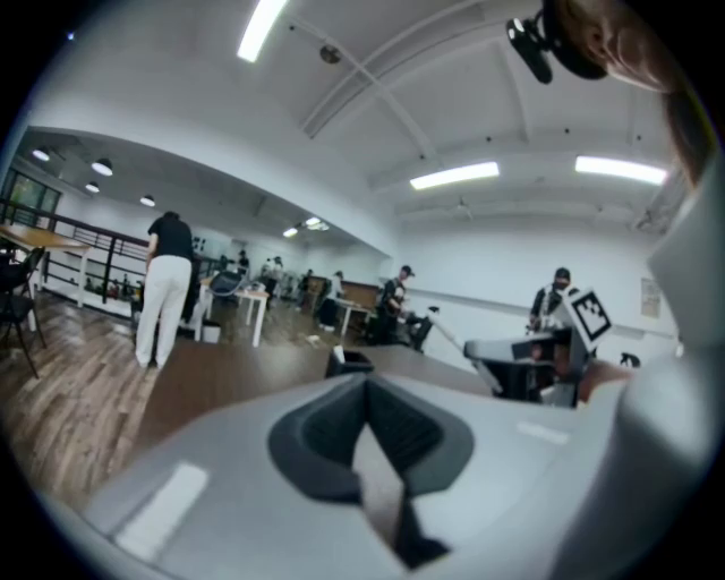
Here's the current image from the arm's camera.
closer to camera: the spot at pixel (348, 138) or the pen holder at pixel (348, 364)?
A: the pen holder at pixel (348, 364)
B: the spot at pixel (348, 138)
A
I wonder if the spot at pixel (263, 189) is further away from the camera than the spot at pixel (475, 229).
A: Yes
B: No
B
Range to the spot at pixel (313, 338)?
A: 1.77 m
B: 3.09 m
B
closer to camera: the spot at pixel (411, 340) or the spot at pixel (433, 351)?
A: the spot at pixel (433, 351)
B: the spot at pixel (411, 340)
B
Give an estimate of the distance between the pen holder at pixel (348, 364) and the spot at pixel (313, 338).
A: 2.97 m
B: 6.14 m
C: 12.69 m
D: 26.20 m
A
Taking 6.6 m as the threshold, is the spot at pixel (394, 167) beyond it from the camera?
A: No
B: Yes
A
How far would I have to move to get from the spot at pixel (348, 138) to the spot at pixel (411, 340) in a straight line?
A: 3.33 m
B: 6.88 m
A
